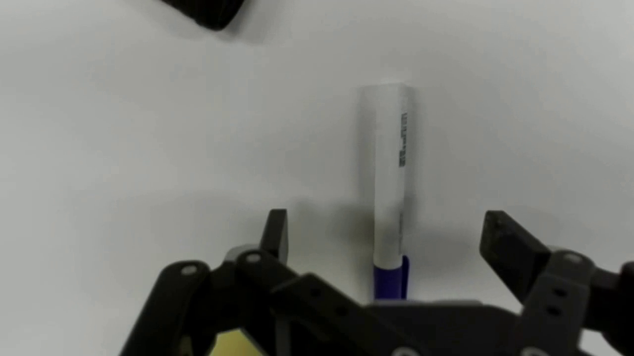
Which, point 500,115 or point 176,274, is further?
point 500,115

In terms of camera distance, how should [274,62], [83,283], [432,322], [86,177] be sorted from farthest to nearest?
1. [83,283]
2. [86,177]
3. [274,62]
4. [432,322]

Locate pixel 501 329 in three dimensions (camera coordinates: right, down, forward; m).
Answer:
(0.044, 0.036, 0.087)

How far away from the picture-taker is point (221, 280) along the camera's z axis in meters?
0.112

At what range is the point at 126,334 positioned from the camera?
236 millimetres

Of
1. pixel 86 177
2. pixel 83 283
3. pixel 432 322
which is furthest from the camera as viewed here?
pixel 83 283

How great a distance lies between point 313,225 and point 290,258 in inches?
1.02

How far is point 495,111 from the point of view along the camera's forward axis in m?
0.178

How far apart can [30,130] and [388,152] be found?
0.617 feet

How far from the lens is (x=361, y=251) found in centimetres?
20.7

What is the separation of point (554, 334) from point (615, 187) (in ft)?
0.506

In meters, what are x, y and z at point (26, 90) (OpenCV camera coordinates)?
(-0.150, -0.046, 0.186)

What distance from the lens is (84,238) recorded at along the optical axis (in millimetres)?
213

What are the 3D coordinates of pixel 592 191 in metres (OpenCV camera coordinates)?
(0.141, 0.006, 0.188)

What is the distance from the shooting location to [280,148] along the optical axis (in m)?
0.190

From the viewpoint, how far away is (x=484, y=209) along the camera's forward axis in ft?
0.638

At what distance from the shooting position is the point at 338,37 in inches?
6.73

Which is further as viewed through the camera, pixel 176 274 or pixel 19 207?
pixel 19 207

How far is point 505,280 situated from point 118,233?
201mm

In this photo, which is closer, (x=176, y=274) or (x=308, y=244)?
(x=176, y=274)

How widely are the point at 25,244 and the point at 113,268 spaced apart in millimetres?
53

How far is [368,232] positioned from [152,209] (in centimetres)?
12.2

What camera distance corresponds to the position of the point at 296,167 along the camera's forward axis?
0.193 m
